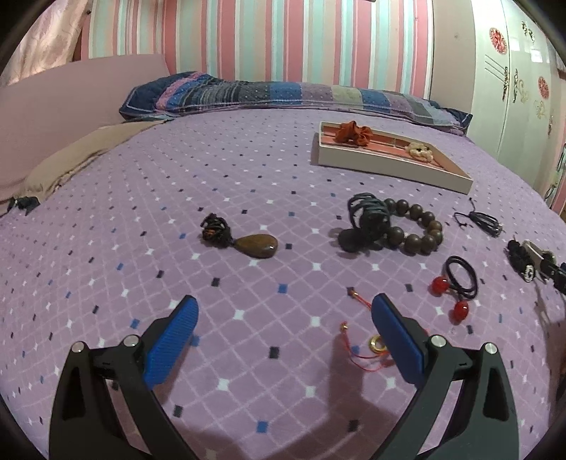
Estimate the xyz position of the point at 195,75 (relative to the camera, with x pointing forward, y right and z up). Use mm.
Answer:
(1243, -668, 1195)

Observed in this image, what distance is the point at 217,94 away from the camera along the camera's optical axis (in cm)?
97.1

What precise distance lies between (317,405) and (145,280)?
0.163 meters

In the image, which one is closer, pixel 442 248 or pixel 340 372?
pixel 340 372

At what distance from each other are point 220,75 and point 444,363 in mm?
1961

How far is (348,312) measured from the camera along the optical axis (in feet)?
0.480

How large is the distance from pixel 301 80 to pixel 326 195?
1602 millimetres

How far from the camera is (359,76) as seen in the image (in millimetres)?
1331

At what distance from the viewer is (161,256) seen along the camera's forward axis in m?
0.182

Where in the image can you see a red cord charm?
(374, 344)

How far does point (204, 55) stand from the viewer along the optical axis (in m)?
1.259

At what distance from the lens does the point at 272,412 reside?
9.4 cm

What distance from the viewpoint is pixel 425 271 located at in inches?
6.78

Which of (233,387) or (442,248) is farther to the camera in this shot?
(442,248)

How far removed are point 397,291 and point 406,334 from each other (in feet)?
0.318

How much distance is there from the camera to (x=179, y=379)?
0.338 ft

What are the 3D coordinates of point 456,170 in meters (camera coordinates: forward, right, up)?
(0.371, 0.398, 0.142)

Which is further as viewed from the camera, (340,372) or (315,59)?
(315,59)
